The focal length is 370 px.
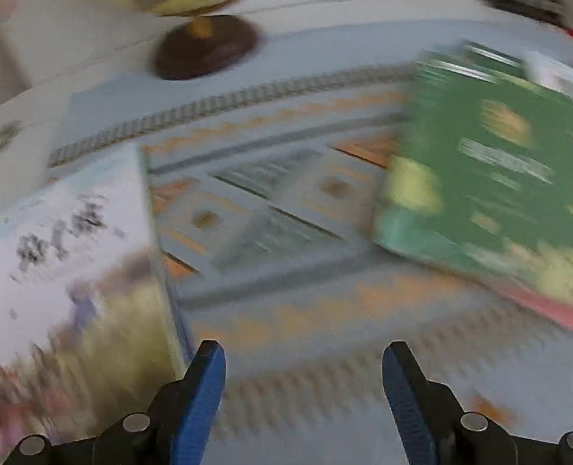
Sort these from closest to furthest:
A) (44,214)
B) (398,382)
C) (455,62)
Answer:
1. (398,382)
2. (44,214)
3. (455,62)

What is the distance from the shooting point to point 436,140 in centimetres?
26.5

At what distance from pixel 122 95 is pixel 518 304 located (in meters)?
0.436

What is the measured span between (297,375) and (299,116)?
221 mm

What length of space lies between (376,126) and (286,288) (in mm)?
166

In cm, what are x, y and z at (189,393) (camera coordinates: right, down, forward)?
(-2.5, 4.1, 8.7)

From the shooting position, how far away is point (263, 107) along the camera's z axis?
334mm

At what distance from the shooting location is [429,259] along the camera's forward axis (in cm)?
22.7

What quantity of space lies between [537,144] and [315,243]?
205 millimetres

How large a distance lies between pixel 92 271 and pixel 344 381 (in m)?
0.177

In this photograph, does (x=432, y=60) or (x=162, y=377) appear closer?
(x=162, y=377)

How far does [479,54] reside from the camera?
1.136ft

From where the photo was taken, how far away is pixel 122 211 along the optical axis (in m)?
0.251

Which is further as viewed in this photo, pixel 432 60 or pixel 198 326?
pixel 432 60

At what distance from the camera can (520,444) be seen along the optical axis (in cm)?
6.3

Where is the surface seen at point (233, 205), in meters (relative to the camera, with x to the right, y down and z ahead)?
(-0.039, -0.021, 0.275)

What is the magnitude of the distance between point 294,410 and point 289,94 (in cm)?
27.6

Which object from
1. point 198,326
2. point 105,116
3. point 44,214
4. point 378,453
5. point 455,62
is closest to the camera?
point 378,453

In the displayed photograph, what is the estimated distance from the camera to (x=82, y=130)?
0.353 metres

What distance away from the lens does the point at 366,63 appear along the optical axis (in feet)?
1.190

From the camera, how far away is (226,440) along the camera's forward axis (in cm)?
18.8

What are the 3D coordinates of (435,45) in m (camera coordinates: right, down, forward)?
(0.175, -0.228, 0.379)

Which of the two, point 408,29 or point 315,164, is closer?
point 315,164
